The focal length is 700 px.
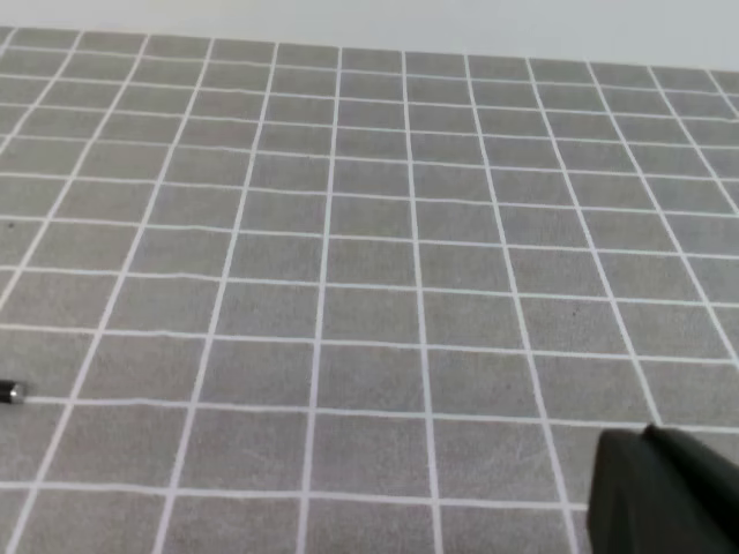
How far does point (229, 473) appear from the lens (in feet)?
0.848

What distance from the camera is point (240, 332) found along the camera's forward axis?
0.308 meters

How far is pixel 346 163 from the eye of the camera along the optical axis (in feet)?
1.351

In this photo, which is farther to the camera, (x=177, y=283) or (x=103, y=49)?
(x=103, y=49)

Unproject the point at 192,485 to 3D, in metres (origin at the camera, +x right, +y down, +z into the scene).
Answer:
(-0.059, 0.067, 0.251)

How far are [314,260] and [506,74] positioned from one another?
27.0 centimetres

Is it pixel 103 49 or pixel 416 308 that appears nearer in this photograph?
pixel 416 308

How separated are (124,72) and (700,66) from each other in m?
0.442

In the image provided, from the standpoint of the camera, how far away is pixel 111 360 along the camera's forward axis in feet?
0.932

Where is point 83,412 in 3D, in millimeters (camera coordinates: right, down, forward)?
(-102, 43, 264)

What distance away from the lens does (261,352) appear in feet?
0.989

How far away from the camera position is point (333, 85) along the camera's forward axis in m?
0.480

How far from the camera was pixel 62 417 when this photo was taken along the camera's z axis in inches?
10.31

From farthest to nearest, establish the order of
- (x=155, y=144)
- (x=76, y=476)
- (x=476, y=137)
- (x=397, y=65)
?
(x=397, y=65) > (x=476, y=137) > (x=155, y=144) > (x=76, y=476)

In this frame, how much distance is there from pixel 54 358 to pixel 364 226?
6.50 inches

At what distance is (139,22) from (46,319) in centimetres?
30.4

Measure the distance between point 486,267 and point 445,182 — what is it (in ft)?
0.242

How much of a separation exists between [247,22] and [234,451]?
1.195ft

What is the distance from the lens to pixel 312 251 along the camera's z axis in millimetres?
352

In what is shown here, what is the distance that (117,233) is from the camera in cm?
34.3

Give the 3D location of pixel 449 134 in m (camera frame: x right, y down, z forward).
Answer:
(0.059, -0.104, 0.449)

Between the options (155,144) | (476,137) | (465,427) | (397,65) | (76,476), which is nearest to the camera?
(76,476)
